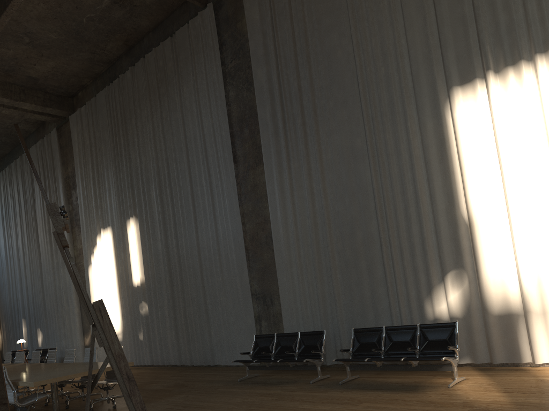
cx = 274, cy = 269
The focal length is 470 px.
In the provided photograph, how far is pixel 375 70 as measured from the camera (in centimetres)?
835

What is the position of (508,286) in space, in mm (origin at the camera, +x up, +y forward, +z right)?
(-253, 7011, 3482)

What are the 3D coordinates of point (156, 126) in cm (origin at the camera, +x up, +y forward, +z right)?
(389, 1283, -320)

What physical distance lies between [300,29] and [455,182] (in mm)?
4570

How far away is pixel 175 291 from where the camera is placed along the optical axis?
41.6ft

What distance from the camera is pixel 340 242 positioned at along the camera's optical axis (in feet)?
29.6

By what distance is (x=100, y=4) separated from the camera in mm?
11771

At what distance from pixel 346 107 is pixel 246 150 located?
283cm

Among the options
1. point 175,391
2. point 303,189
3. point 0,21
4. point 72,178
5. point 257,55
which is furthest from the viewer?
point 72,178

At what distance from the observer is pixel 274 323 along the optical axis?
1045cm

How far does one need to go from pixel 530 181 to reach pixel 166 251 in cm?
891

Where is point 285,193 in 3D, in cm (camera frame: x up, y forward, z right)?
(160, 995, 23)

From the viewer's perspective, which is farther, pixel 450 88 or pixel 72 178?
pixel 72 178

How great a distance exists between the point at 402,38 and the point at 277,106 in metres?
2.86

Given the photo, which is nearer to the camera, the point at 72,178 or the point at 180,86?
the point at 180,86

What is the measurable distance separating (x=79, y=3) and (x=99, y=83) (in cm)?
364

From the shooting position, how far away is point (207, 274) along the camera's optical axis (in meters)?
11.7

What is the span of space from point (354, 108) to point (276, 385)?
5.22 meters

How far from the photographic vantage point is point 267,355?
9175 mm

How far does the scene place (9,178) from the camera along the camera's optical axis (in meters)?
20.1

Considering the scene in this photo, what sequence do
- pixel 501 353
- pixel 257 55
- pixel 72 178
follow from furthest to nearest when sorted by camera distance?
pixel 72 178
pixel 257 55
pixel 501 353

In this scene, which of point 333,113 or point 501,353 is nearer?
point 501,353

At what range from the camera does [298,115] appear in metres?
9.51
